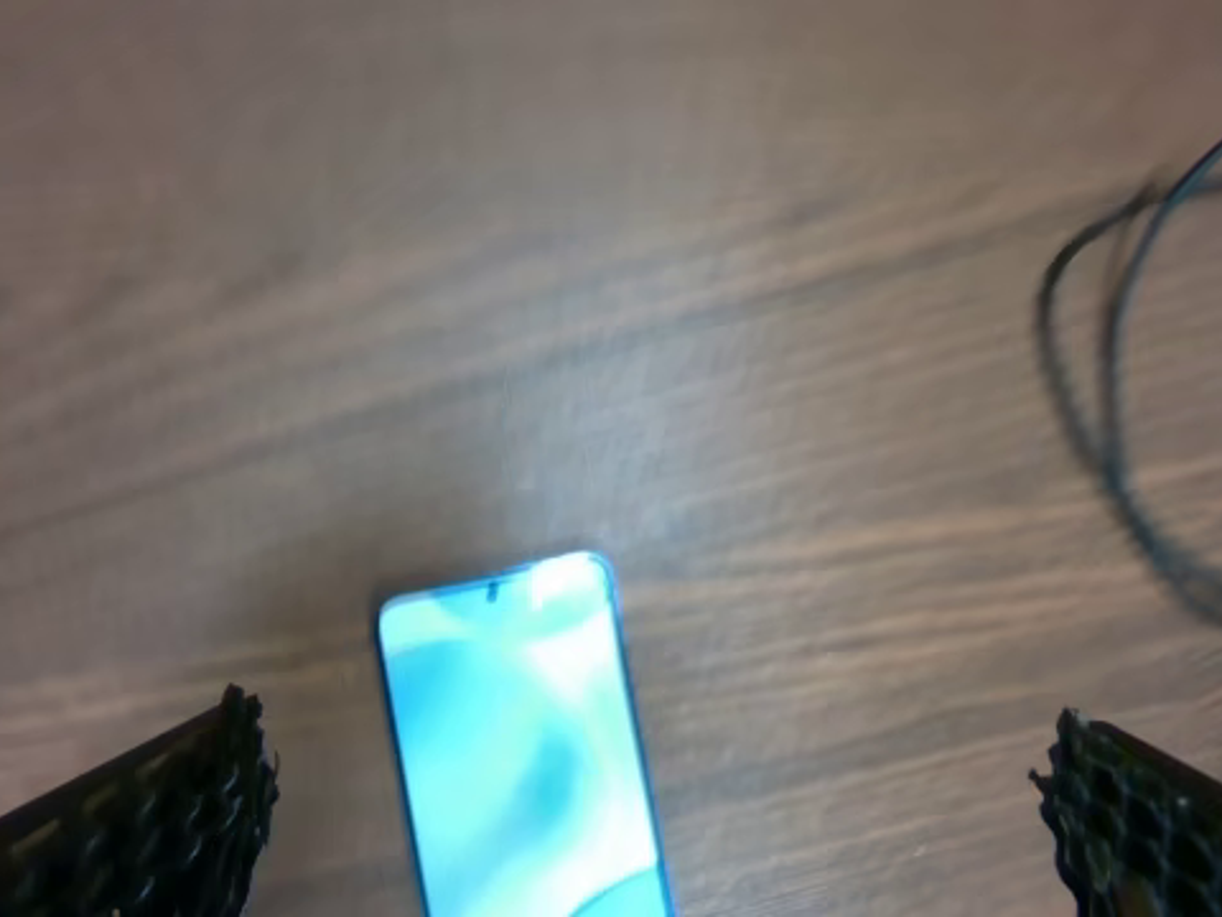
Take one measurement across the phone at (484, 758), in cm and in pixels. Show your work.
Real size ≈ 7.5 cm
Opposite edges: (401, 774), (637, 731)
Apparent size = sqrt((637 - 401)^2 + (774 - 731)^2) = 240 px
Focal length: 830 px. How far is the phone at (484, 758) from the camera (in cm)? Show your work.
Distance = focal length * real size / apparent size = 830 * 7.5 / 240 = 25.9 cm
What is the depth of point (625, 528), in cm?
28.1
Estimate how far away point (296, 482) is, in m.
0.261
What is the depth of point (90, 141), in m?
0.258
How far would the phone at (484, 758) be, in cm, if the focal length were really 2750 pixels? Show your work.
Distance = focal length * real size / apparent size = 2750 * 7.5 / 240 = 85.9 cm
